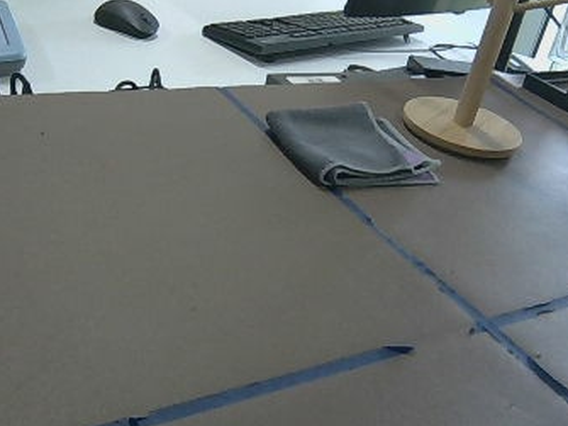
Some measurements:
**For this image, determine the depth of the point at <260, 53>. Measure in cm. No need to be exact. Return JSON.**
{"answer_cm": 123}

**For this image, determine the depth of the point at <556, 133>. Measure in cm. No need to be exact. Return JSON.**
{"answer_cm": 93}

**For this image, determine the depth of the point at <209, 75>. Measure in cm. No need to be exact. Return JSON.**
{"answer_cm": 114}

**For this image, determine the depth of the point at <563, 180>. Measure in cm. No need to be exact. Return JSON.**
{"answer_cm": 81}

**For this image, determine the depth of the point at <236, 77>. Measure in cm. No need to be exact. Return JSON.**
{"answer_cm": 116}

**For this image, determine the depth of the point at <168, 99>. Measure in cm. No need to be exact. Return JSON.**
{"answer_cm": 78}

